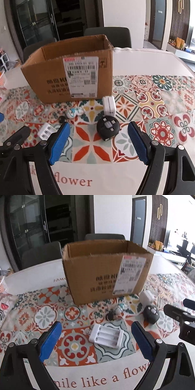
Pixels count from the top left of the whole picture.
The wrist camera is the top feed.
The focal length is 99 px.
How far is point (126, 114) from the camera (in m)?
0.256
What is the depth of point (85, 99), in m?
0.291
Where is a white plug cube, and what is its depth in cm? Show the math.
Pixel: (109, 106)
Opposite edges: (108, 95), (110, 116)
Size in the image = √((110 − 108)² + (116 − 95)²) = 21 px
Physical size ≈ 4.9 cm
Depth = focal length × physical size / size in the image = 99 × 4.9 / 21 = 23.1 cm
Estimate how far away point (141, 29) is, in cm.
109.4
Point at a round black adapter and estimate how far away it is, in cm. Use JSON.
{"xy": [108, 128], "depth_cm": 20.8}
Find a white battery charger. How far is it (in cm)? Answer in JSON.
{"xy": [46, 130], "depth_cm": 22.8}
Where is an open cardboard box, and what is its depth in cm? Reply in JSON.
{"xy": [72, 76], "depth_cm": 22.3}
